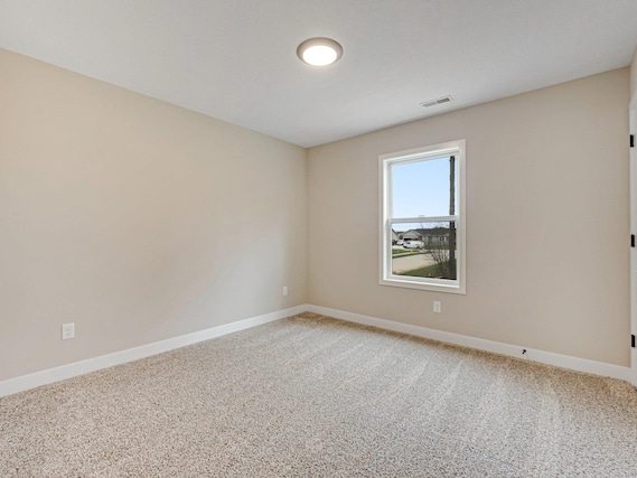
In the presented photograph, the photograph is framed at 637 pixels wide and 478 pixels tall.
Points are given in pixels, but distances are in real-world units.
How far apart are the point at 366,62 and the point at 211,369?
2817 millimetres

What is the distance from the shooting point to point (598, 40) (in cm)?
218

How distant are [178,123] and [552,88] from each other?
139 inches

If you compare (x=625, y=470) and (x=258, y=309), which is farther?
(x=258, y=309)

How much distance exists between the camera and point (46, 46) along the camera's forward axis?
86.6 inches

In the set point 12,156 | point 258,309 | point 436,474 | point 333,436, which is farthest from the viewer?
point 258,309

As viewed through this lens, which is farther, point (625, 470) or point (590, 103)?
point (590, 103)

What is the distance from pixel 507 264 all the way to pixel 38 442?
12.2ft

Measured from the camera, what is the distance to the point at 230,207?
3.71 meters

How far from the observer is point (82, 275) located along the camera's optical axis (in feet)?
8.49

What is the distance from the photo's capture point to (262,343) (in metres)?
3.34

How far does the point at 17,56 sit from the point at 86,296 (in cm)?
187

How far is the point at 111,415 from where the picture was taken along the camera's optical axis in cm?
200

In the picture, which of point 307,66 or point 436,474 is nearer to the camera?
point 436,474

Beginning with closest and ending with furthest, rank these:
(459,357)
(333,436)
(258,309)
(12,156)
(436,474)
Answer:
(436,474)
(333,436)
(12,156)
(459,357)
(258,309)

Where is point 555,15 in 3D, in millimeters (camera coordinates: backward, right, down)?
(-1937, 1441, -1360)

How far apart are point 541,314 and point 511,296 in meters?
0.27

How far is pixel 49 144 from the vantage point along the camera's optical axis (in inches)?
95.4

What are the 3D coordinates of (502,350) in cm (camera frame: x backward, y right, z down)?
(-306, 176, 108)

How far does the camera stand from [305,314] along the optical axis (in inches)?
180

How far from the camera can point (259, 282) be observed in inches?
159

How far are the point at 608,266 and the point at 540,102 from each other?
4.97 ft

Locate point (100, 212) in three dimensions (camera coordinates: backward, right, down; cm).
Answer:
(-269, -189, -23)
